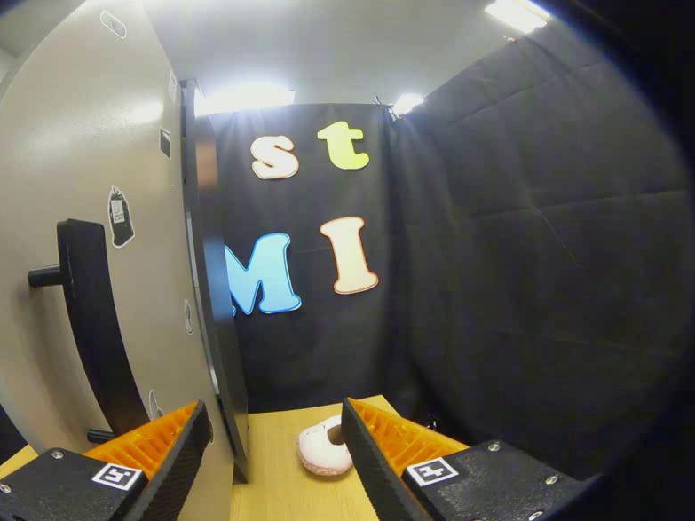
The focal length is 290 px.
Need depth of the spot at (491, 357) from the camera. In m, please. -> It's roughly 0.752 metres from the lens.
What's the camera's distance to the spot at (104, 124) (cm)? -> Close to 14.3 centimetres.
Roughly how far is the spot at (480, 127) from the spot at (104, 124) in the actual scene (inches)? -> Approximately 39.6 inches.
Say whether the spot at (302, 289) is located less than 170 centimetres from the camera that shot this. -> Yes.
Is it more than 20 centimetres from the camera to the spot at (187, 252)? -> Yes.
